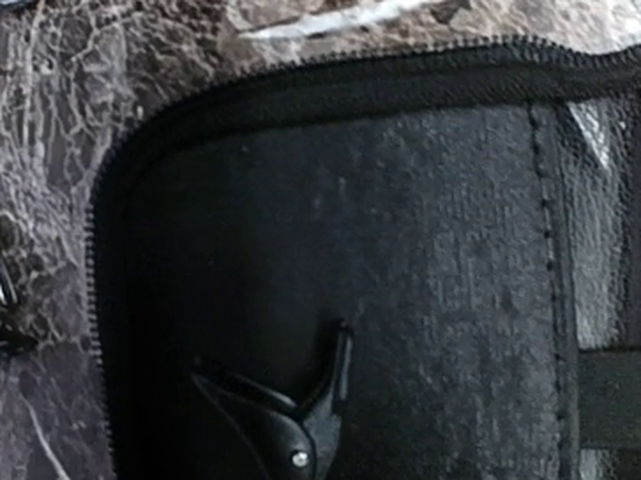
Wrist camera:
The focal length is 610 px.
(1) In terms of distance from the camera, does the spot at column 493, row 382 exceed the spot at column 101, row 45?
Solution: No
(2) Would you say the spot at column 304, row 300 sits under 0.2 m away from the camera?
Solution: Yes
(3) Pick the farther one: the spot at column 2, row 244 or the spot at column 283, row 143.
Solution: spot at column 2, row 244
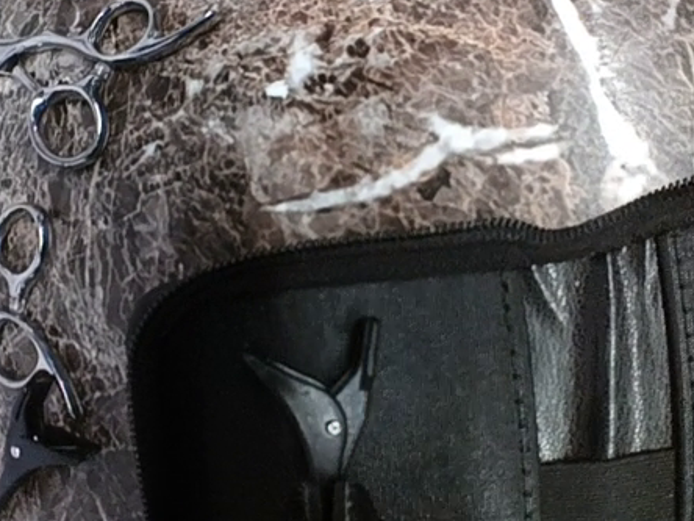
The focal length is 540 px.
(4) In terms of distance from the camera, does the spot at column 651, row 224 exceed the spot at column 96, row 50?
Solution: No
(5) Would you say the spot at column 389, row 182 sits under 0.2 m away from the camera?
Solution: Yes
(6) Pick the farther one: the spot at column 600, row 371 or the spot at column 14, row 323.
Solution: spot at column 14, row 323
